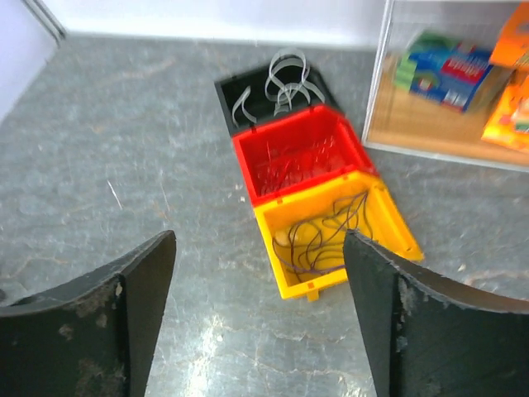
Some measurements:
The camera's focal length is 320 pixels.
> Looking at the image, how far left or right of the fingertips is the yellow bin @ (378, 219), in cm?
right 15.8 cm
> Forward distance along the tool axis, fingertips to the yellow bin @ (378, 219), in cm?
16.7 cm
